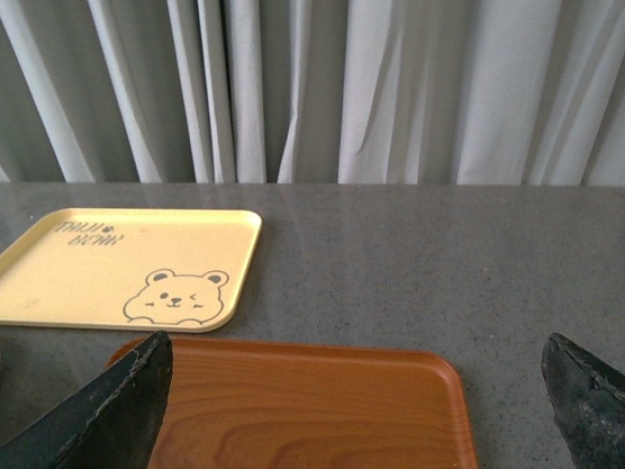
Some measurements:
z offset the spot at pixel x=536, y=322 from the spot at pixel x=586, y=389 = 35.5 cm
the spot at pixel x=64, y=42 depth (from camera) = 65.3 cm
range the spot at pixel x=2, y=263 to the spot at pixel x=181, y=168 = 29.7 cm
